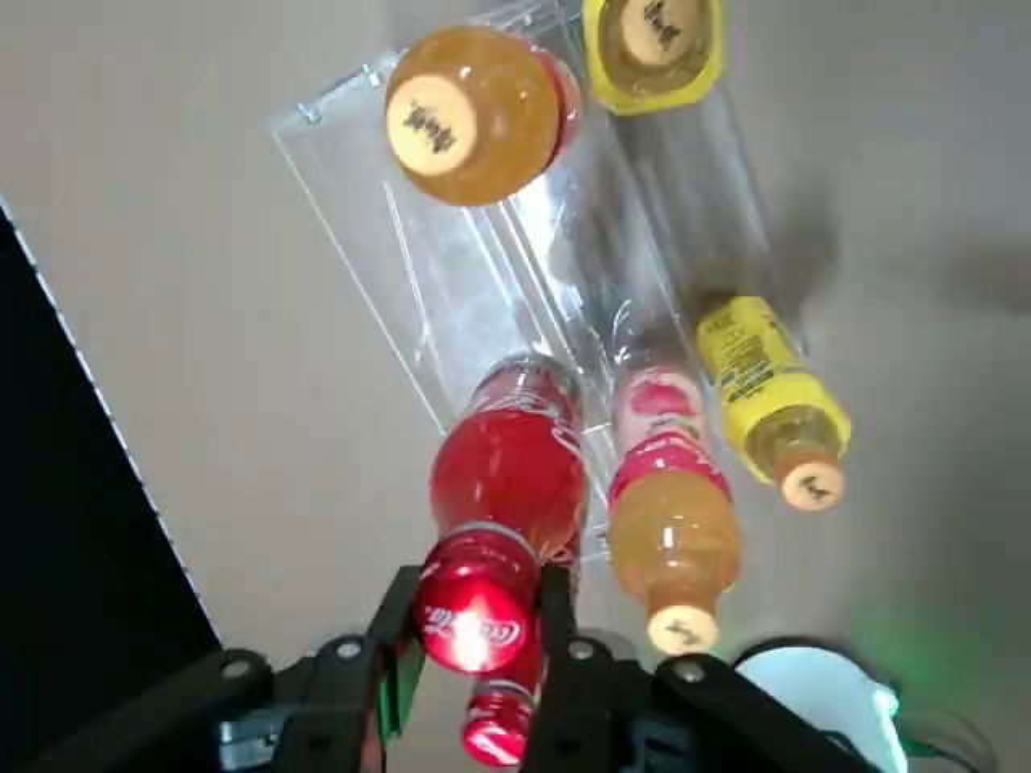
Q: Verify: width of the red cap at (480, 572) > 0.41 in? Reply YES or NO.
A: YES.
